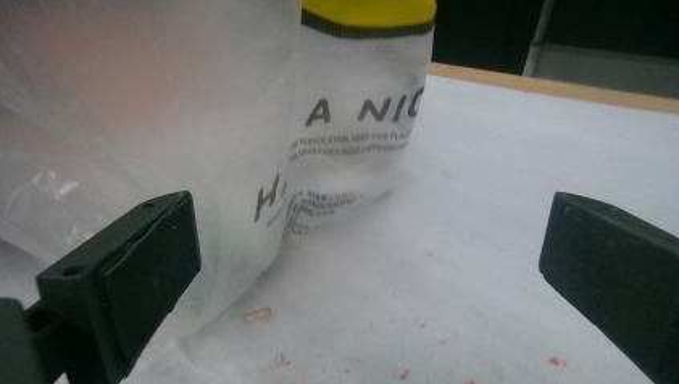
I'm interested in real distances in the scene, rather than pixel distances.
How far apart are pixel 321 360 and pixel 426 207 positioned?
0.376 feet

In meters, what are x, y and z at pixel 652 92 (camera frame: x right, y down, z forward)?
(1.129, -0.358, 1.256)

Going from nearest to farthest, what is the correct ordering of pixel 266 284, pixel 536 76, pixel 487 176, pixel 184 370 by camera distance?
pixel 184 370
pixel 266 284
pixel 487 176
pixel 536 76

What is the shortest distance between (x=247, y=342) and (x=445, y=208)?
13.7cm

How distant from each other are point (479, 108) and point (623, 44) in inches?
53.51

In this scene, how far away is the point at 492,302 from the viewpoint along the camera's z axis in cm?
16.9

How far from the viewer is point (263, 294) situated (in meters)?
0.179

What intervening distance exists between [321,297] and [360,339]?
29 mm

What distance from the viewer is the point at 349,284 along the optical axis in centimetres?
18.1

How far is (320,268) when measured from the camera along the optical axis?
0.622 feet

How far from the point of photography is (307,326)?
0.163 metres

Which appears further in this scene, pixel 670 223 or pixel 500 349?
pixel 670 223

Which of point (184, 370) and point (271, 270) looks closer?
point (184, 370)

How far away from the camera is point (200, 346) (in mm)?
157

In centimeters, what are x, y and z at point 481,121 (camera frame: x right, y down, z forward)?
(12.2, -6.0, 30.1)

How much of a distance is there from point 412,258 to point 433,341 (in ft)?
0.154

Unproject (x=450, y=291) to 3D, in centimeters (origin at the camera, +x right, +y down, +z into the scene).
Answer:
(5.6, 5.0, 17.5)

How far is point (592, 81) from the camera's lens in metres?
1.343

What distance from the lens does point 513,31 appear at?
4.781 ft

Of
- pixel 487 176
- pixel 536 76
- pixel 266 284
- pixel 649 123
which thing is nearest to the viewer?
pixel 266 284

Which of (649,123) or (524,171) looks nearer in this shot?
(524,171)

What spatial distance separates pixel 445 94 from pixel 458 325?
250 mm

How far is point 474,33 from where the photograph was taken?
1.609m
